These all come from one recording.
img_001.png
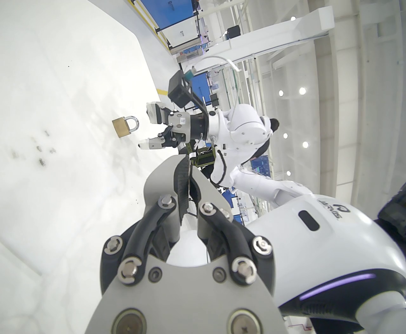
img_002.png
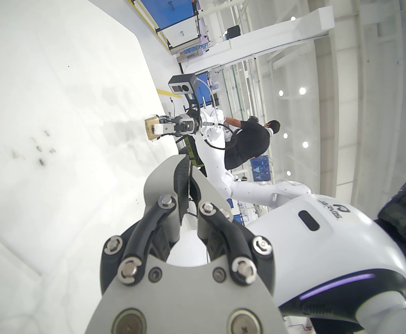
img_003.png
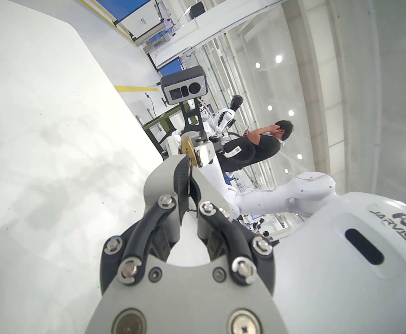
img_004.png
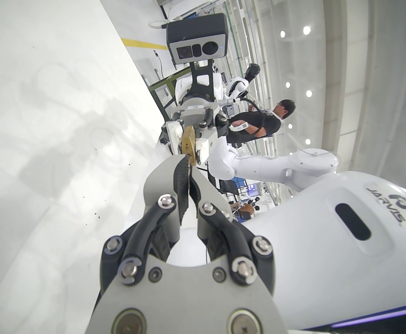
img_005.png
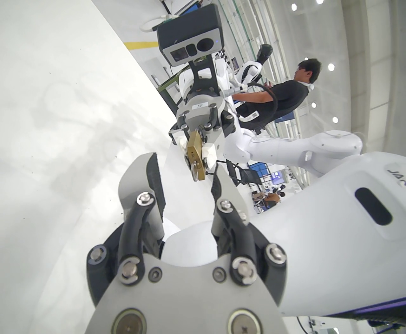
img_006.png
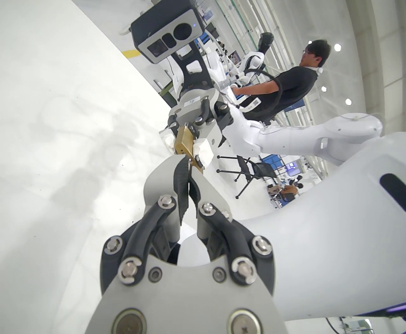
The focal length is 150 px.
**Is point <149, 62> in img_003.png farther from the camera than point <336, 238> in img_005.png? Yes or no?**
Yes.

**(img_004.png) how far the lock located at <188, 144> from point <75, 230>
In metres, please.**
0.218

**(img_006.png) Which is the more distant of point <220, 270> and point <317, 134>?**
point <317, 134>

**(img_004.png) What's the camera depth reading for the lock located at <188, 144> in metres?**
0.150

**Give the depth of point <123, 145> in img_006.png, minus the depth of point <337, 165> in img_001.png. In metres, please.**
-3.189

